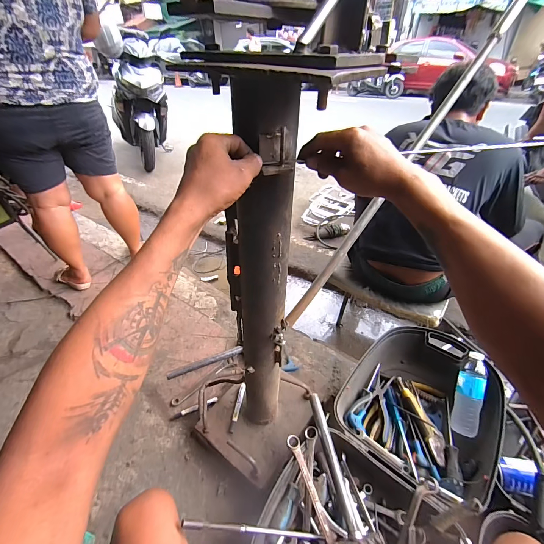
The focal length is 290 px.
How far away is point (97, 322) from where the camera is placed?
235 mm

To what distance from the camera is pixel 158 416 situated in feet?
2.990

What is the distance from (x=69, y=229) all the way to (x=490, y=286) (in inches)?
61.43

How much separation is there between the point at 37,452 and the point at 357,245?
3.555ft

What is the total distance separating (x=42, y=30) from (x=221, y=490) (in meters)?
1.500

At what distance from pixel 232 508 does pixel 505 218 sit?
1227mm

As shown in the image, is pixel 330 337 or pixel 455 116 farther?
pixel 330 337

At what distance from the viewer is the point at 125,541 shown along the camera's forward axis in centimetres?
47.0

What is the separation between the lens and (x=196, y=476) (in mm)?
766

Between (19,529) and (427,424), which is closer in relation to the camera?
(19,529)

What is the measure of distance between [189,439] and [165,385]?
0.222 meters

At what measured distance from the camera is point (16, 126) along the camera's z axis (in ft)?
3.648

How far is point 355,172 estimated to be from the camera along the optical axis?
31.8 centimetres

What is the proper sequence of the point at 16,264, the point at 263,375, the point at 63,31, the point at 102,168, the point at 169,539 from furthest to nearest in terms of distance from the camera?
the point at 16,264
the point at 102,168
the point at 63,31
the point at 263,375
the point at 169,539

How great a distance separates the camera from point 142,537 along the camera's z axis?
473 mm

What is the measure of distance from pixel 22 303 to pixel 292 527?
59.43 inches

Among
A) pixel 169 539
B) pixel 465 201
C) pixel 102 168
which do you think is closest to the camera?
pixel 169 539

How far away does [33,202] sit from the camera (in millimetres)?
1202

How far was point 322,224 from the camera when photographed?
6.448 feet

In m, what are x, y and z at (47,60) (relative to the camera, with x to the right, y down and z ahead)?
(-0.772, -0.726, 0.991)

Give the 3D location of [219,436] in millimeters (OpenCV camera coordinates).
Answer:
(-145, 455, 794)

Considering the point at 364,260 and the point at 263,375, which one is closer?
the point at 263,375

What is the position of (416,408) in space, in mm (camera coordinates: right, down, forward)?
(405, 383, 805)
